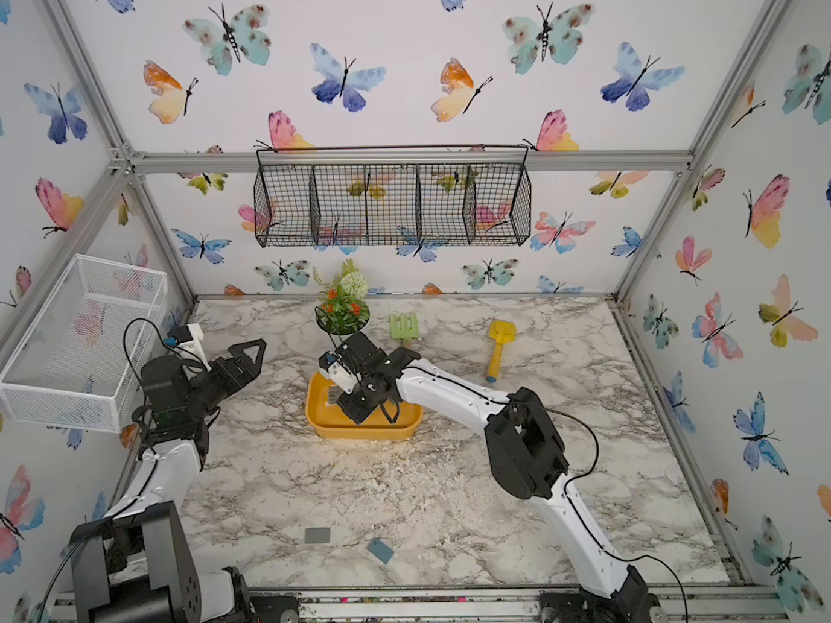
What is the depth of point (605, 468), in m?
0.926
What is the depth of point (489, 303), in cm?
123.3
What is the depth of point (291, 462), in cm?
93.8
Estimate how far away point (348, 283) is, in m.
1.033
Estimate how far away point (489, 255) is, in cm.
118.6
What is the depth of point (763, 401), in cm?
80.7
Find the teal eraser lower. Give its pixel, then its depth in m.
(376, 546), 0.830 m
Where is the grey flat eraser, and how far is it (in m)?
(314, 534), 0.852 m
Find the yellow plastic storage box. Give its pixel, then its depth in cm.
(329, 421), 99.6 cm
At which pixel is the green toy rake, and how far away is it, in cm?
(405, 327), 117.1 cm
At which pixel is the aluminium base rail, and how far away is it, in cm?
(711, 619), 76.4 cm
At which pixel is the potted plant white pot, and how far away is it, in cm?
(343, 307), 98.3 cm
